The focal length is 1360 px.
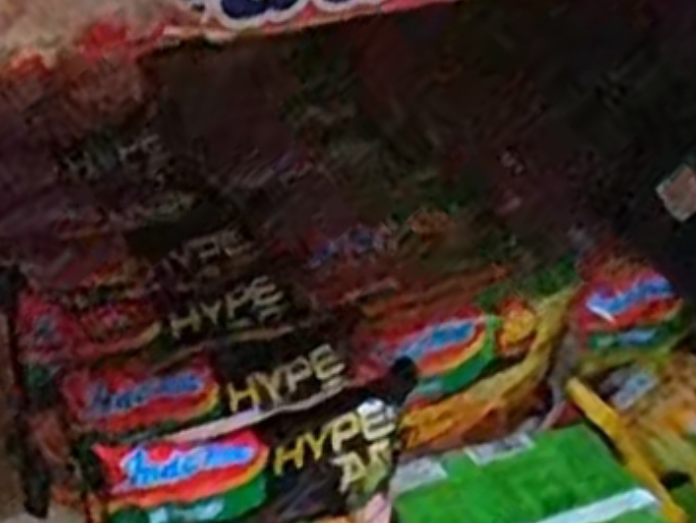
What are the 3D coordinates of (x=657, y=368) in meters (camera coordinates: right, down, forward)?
(0.143, 0.050, 0.639)

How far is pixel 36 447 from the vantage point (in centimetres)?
60.2

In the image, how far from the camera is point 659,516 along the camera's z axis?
60.7cm

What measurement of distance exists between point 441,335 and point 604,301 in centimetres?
8.5

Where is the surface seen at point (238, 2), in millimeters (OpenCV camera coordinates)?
(-20, -48, 253)

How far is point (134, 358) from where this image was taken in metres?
0.56

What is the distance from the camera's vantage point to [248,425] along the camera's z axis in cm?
54.0

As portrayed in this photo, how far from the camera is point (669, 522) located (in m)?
0.61

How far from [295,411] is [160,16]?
313mm

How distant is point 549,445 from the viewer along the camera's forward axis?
0.62 metres

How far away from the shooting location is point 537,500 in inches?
23.99

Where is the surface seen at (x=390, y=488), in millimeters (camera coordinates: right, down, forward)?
(18, 100, 599)

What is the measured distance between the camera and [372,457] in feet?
1.82

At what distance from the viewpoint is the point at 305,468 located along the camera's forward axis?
54.1 cm
